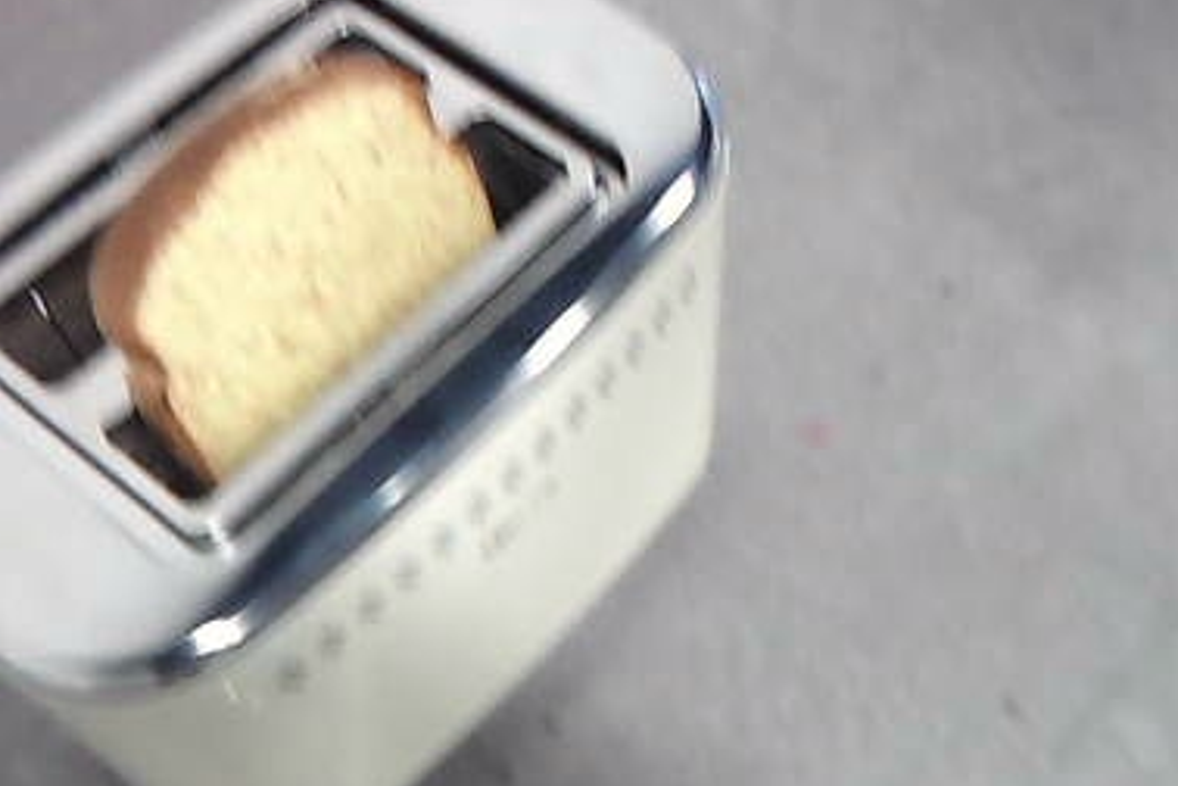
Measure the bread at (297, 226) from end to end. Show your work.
Physical size ≈ 10.2 cm
Opposite edges: (132, 378), (429, 107)
Apparent size = √((429 − 132)² + (378 − 107)²) = 402 px
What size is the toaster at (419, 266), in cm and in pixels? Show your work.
Physical size ≈ 25.4 cm
Opposite edges: (1, 671), (656, 38)
Apparent size = √((656 − 1)² + (671 − 38)²) = 911 px
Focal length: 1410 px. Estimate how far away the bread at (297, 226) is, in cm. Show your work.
Distance = focal length × physical size / apparent size = 1410 × 10.2 / 402 = 35.8 cm
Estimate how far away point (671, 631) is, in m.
0.53
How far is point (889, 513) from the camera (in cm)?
54.9
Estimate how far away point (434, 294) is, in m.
0.38
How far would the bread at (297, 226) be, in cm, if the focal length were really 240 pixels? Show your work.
Distance = focal length × physical size / apparent size = 240 × 10.2 / 402 = 6.1 cm
